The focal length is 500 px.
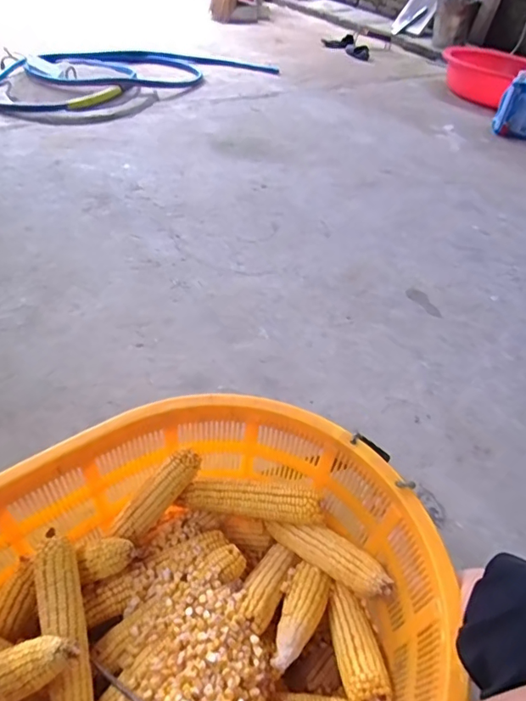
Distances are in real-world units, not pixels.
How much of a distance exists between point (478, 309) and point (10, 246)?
53.22 inches

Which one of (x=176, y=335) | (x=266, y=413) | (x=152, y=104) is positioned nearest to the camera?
(x=266, y=413)

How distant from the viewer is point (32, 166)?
184.4 cm

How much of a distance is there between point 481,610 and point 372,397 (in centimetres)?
72.9

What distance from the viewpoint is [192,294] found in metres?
1.340

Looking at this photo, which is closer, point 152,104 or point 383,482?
point 383,482

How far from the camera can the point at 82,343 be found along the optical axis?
3.866 feet

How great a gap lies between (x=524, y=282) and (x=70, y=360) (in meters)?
1.338

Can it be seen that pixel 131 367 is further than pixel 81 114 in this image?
No

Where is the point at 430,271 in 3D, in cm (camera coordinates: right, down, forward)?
(51.4, -24.4, 153.2)

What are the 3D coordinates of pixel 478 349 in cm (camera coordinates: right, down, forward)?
(55.5, -0.3, 128.4)

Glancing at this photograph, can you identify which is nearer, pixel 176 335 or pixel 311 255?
pixel 176 335

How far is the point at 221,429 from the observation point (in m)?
0.665

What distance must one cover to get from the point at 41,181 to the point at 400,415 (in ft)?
4.781

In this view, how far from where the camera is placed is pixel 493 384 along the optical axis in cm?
120.0

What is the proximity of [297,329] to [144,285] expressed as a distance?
16.86 inches

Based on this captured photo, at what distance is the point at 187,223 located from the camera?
5.369 ft

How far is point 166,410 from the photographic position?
63.3 cm

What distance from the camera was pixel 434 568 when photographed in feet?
1.683

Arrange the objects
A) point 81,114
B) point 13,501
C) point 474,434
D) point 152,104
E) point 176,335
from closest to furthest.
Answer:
point 13,501 → point 474,434 → point 176,335 → point 81,114 → point 152,104

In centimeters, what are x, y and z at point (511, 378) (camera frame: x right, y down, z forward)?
(60.2, 6.9, 121.1)

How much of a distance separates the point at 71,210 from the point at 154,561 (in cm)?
134.3

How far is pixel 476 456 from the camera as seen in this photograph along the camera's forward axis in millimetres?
1037
